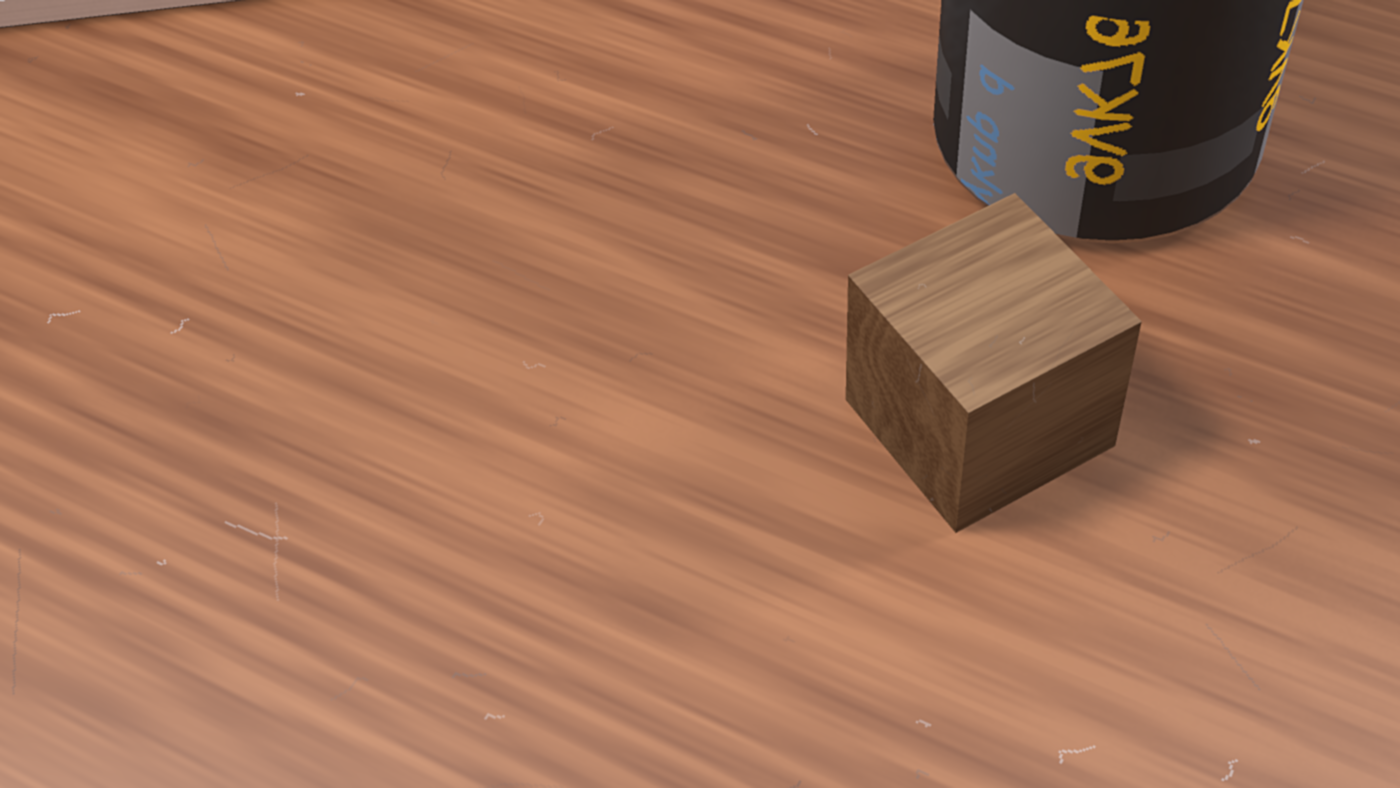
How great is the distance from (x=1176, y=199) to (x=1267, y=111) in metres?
0.03

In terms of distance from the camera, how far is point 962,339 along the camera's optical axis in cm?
34.9

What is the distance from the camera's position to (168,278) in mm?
420

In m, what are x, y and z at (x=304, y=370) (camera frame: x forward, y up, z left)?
(0.402, 0.005, 0.084)

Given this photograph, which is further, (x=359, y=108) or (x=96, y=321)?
(x=359, y=108)

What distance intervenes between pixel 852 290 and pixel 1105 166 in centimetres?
6.7

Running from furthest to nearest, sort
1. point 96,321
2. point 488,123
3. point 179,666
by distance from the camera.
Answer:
point 488,123
point 96,321
point 179,666

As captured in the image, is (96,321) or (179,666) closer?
(179,666)

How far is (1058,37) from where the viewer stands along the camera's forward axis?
36.8 centimetres

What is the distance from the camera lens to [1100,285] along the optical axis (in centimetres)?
35.5

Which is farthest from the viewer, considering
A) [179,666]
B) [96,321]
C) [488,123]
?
[488,123]

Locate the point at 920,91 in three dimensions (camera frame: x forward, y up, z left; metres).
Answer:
(0.445, 0.071, -0.052)

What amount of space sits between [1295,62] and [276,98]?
24.2 cm

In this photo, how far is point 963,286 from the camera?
1.170ft

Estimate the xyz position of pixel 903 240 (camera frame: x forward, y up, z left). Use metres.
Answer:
(0.417, 0.034, -0.045)

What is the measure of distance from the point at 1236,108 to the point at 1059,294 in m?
0.07

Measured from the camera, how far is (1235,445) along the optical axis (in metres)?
0.38

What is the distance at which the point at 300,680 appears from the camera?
35.6cm

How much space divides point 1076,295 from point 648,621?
0.332ft

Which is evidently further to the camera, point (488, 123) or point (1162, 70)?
point (488, 123)

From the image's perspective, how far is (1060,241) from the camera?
0.36m

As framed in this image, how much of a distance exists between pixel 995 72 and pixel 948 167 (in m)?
0.04

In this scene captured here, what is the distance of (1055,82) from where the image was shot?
1.237 ft
